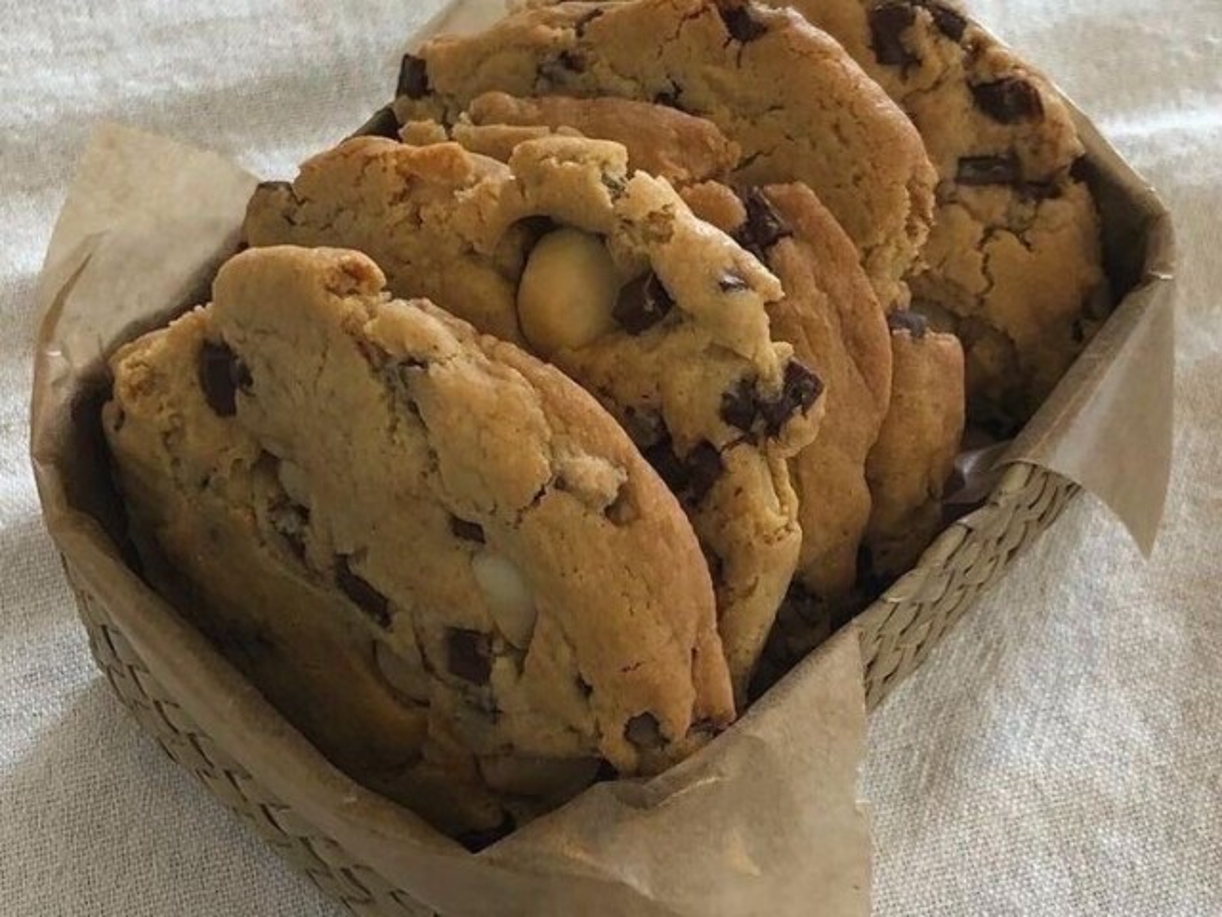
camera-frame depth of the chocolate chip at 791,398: 38 cm.
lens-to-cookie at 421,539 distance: 37 cm.
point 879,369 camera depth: 40 cm.
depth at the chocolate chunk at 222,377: 39 cm.
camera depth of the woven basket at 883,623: 40 cm.
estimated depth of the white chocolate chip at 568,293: 38 cm.
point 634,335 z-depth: 38 cm.
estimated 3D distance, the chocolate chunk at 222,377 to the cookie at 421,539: 4 cm.
